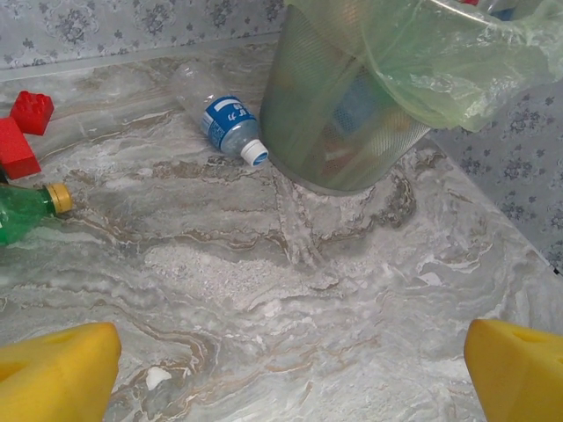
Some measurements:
> For the TCP to reach the bin at <343, 105>, what translation is needed in the TCP frame? [millimetres]
right 55, up 16, forward 301
> Relative to the hand, does the yellow cap at <60, 198> fall on the left or right?
left
> how far ahead of the gripper tips is the yellow cap at <60, 198> along its axis
[millimetres] Just the number.
246
